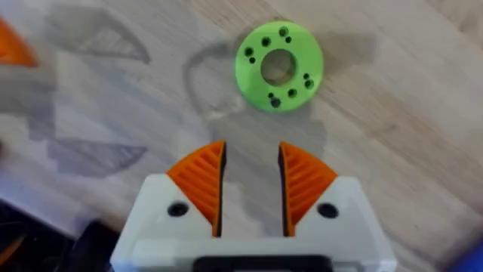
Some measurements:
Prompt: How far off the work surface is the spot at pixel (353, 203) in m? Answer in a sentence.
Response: It's 0.217 m up.

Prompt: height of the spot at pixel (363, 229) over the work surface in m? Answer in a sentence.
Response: Its height is 0.228 m.

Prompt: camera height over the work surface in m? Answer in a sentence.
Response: The camera is at 0.302 m.

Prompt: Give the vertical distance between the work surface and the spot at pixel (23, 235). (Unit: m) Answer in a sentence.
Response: It's 0.025 m up.

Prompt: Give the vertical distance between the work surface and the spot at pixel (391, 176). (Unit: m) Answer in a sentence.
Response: Its height is 0.000 m.

